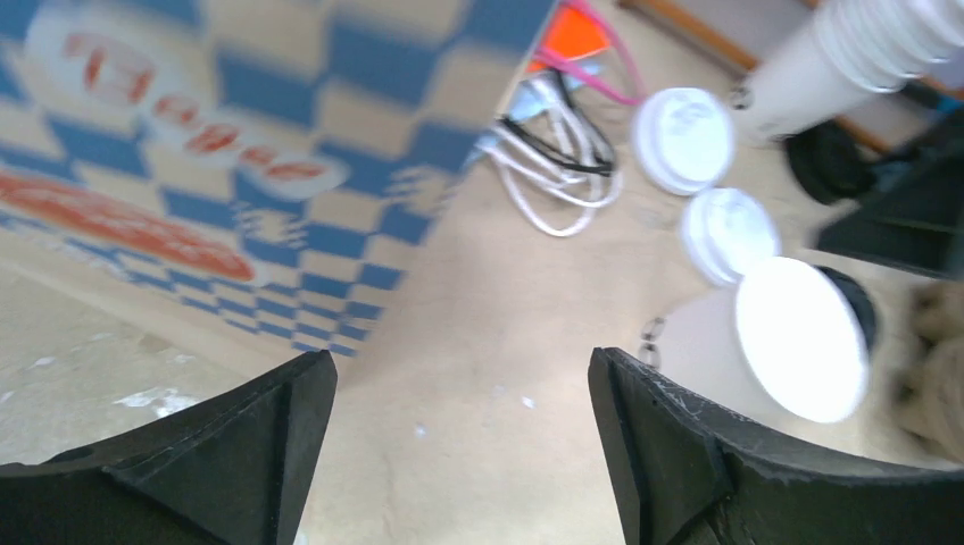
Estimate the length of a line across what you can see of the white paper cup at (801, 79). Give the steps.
Actual span ~ 7.5 cm
Edge pixels: (785, 42), (820, 122)
Span in pixels = sqrt((820 - 785)**2 + (122 - 42)**2) = 87 px
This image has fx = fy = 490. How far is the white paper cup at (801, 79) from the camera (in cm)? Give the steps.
Depth = focal length * actual span / span in pixels = 490 * 7.5 / 87 = 42.2 cm
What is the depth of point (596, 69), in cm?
41.1
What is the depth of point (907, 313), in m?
0.487
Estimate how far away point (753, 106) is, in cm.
43.3
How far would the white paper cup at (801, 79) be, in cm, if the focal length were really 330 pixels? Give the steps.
Depth = focal length * actual span / span in pixels = 330 * 7.5 / 87 = 28.4 cm
